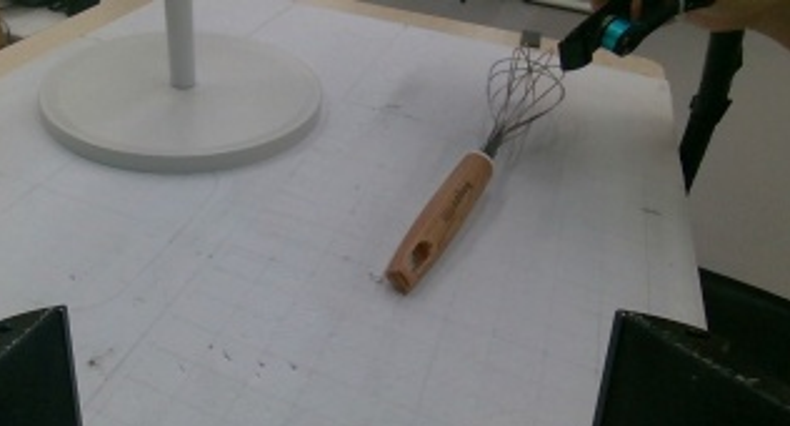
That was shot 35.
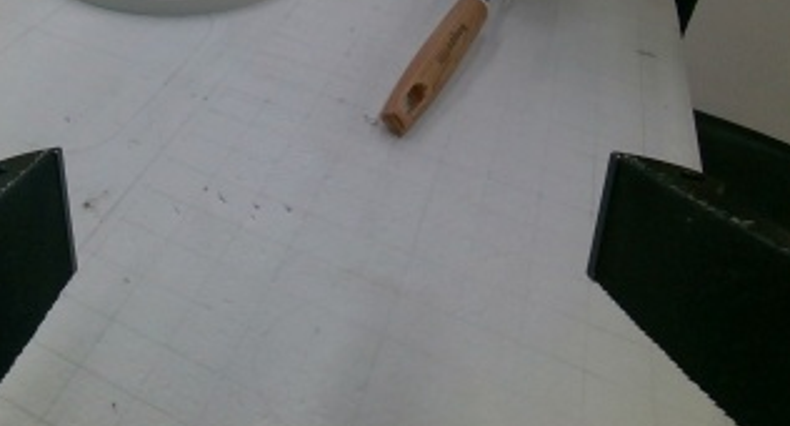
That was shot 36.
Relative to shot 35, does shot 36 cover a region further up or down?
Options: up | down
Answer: down
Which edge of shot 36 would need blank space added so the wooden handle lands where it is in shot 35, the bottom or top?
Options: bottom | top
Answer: top
